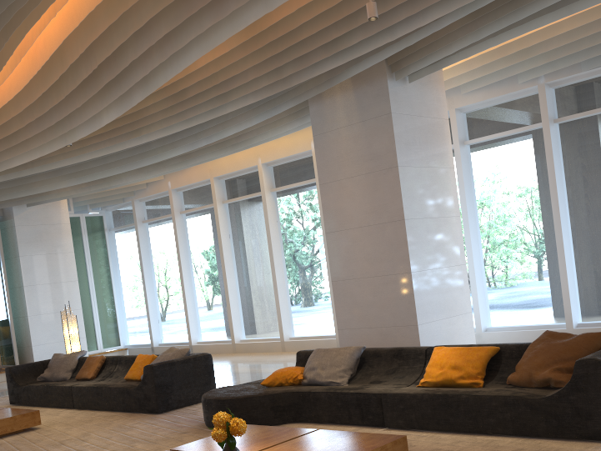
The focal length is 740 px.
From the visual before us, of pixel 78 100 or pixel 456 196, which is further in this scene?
pixel 456 196

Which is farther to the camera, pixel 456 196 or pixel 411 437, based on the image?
pixel 456 196

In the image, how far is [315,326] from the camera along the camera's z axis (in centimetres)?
1332

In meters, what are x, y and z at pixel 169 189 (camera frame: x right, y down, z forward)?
(-2.75, -0.74, 15.67)

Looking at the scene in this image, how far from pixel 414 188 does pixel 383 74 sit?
138 cm

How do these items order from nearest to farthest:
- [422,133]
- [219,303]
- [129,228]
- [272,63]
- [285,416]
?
[285,416] → [272,63] → [422,133] → [219,303] → [129,228]

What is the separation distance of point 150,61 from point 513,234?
5.79 metres

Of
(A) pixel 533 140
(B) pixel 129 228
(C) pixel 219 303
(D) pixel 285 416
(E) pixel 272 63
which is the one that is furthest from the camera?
(B) pixel 129 228

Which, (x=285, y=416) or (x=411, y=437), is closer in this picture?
(x=411, y=437)

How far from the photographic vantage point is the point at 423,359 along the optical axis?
664cm

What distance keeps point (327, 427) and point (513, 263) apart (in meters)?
5.21

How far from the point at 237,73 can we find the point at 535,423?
526 centimetres

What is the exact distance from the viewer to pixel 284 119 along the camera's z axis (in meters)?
10.9

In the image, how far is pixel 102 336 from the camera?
663 inches

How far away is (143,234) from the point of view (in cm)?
1663

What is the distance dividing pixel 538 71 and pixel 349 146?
2863 mm

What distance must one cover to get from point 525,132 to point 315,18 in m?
4.27

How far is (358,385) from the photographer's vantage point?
6725mm

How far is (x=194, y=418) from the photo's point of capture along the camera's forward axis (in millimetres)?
7708

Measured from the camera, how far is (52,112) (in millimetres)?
9468

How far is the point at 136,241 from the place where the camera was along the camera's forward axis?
1698 cm

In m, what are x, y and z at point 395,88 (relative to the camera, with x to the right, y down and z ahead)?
(1.12, -1.60, 8.89)

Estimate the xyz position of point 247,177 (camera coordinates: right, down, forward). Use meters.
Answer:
(-1.01, -0.92, 14.36)
